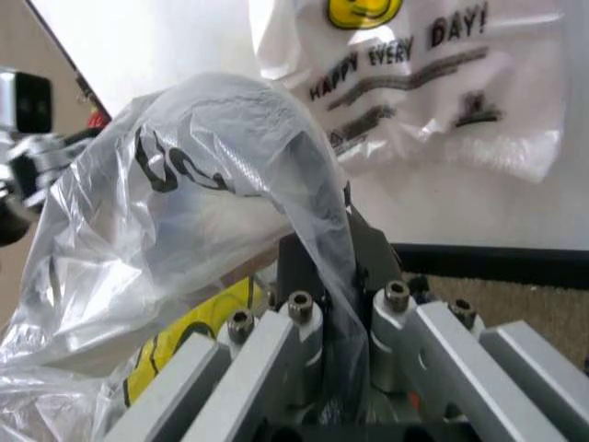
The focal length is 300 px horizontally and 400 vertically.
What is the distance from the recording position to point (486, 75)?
27.6 cm

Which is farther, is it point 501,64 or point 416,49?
point 416,49

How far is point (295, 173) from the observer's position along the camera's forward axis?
0.113 metres

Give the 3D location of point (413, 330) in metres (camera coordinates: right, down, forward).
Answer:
(0.034, 0.022, 0.084)

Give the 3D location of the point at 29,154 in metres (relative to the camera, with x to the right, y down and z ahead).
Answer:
(-0.225, -0.044, 0.254)

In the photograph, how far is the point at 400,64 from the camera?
32.1 cm

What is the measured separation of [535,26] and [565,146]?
0.450 feet

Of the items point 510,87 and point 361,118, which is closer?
point 510,87

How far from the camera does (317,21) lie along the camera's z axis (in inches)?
13.47

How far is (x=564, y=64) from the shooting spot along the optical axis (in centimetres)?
23.4

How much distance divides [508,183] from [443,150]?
0.095 m

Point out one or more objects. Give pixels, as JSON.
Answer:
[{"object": "bag", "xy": [184, 212]}]

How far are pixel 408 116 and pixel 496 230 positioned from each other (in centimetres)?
18.4

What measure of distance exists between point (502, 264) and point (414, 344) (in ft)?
1.425

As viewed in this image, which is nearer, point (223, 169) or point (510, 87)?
point (223, 169)

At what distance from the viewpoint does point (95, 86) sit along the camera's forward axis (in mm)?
772

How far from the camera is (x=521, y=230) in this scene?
0.389 meters

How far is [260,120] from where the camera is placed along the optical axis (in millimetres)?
118
